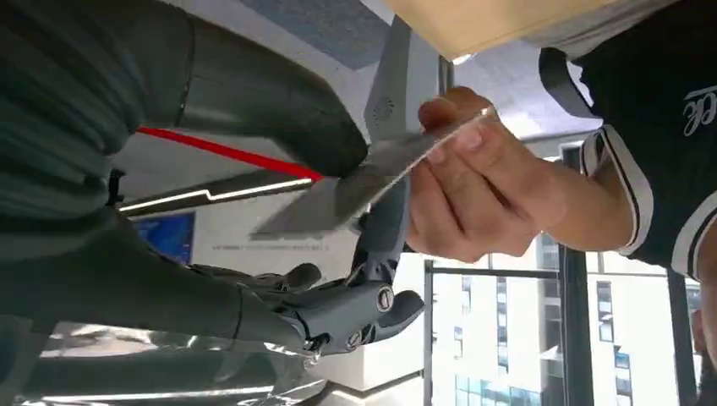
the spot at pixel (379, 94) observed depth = 1.4 m
